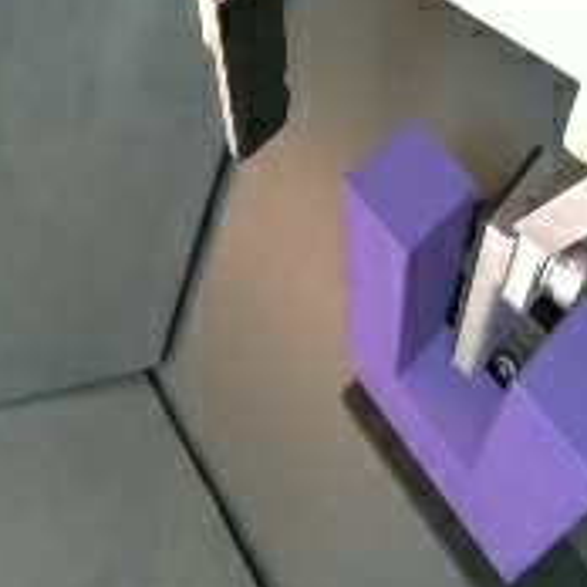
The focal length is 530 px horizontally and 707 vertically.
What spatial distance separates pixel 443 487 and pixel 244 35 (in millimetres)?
153

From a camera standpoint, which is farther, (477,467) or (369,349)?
(369,349)

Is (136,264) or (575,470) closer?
(575,470)

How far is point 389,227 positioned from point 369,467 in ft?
0.50

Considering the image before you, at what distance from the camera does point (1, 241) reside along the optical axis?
1.210 feet

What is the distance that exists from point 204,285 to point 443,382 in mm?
206

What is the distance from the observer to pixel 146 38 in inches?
12.22

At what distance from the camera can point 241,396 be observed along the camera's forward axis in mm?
350

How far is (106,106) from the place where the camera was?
32.7cm

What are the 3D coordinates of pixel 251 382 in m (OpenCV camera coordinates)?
(-0.027, 0.044, 0.343)

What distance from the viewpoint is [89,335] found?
1.287ft

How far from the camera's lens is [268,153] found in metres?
0.32

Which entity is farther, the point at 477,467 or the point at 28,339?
the point at 28,339

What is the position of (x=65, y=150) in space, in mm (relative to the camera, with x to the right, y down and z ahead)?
(-141, -66, 340)

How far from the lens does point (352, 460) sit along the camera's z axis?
0.952ft

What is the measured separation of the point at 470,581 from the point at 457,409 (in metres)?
0.06

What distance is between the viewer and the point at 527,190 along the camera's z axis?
0.349 feet

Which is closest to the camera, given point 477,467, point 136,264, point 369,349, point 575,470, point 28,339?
point 575,470

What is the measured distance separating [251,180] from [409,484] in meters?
0.17

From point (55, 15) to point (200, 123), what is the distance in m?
0.09

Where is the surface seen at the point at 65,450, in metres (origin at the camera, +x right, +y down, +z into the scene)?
(-0.171, 0.089, 0.403)

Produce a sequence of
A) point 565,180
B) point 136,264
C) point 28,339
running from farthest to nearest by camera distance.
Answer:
point 28,339 → point 136,264 → point 565,180

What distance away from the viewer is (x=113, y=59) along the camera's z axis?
31.6cm
